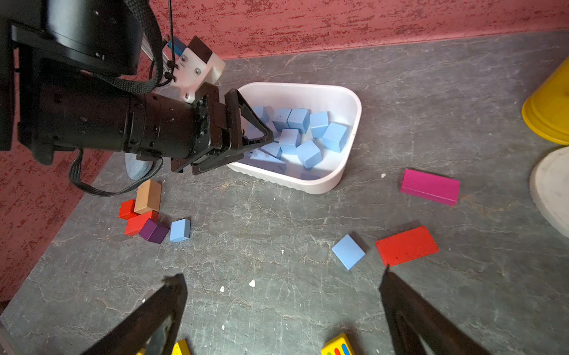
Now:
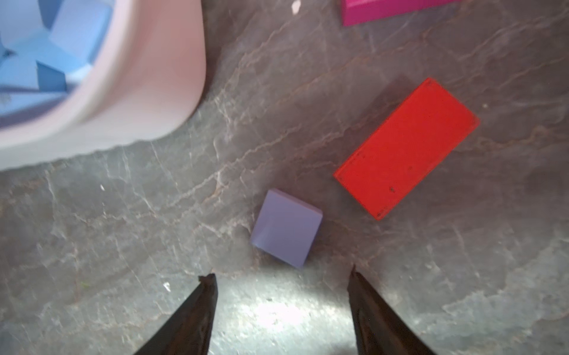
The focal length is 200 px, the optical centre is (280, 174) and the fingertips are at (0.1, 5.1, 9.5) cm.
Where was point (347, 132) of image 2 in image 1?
[387, 230]
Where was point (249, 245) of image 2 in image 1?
[327, 253]
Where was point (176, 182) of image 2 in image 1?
[306, 212]
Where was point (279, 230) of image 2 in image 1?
[345, 251]
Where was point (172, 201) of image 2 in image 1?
[301, 218]
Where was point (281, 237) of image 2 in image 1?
[345, 254]
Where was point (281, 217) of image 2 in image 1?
[349, 247]
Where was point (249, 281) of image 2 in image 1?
[320, 268]
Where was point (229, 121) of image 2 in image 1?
[339, 201]
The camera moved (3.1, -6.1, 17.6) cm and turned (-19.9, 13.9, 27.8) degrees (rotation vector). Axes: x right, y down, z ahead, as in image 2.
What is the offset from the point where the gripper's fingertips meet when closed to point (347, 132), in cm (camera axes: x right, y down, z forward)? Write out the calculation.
Match in image 1: (387, 230)
Lens distortion: small, but non-square pixels can throw off triangulation
Estimated depth ≈ 11.1 cm
Right of the camera ≈ 3.7 cm
Down from the camera ≈ -2.1 cm
Offset = (right, down, depth) - fingertips = (3.7, -2.1, 11.1) - (0.1, 5.1, 9.5) = (3.6, -7.2, 1.6) cm
Is that point where the fingertips would close? no
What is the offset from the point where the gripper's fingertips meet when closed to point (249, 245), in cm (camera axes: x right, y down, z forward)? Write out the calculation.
Match in image 1: (327, 253)
Lens distortion: small
Without the rotation = (327, 253) rotated by (19.9, -13.9, -27.8) degrees = (290, 164)
Shift in y = 164 - 245 = -81 px
Pixels from centre = 164 - 174 = -10 px
Depth = (focal length * move down - pixels from centre * move ahead) / shift = (200 * (-6.1) - (-10) * 17.6) / (-81) = (-1220 - (-176)) / (-81) = -1044 / (-81) = 12.9 cm
Right of the camera ≈ -2.0 cm
Down from the camera ≈ 4.3 cm
Offset = (right, down, depth) - fingertips = (-2.0, 4.3, 12.9) - (0.1, 5.1, 9.5) = (-2.1, -0.8, 3.4) cm
Is that point where the fingertips would close? no
